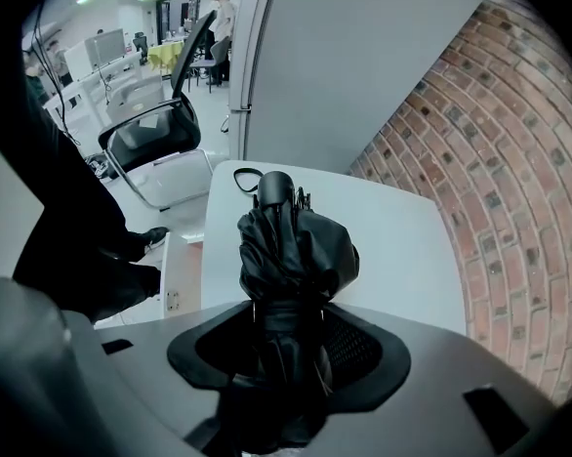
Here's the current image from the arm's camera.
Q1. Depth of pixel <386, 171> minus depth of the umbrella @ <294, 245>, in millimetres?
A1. 444 millimetres.

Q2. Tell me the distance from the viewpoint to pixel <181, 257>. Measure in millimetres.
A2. 304 millimetres.

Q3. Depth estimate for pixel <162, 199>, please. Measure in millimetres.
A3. 825 millimetres.

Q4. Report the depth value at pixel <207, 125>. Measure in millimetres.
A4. 1143 millimetres.

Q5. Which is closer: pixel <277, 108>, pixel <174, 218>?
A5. Pixel <277, 108>.

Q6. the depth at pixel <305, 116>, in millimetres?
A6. 406 millimetres.

